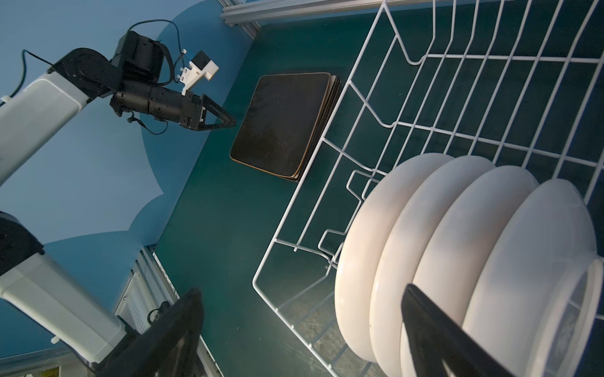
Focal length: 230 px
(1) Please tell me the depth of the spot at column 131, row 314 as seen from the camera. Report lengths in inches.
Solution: 25.7
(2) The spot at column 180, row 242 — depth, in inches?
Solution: 24.3
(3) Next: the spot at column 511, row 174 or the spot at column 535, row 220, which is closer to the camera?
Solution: spot at column 535, row 220
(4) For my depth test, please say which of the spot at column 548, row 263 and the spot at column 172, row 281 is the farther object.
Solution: spot at column 172, row 281
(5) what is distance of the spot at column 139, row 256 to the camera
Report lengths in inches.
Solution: 27.9
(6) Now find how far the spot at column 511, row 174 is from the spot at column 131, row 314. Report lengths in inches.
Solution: 34.0
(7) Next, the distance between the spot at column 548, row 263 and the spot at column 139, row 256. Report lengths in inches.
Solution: 34.6
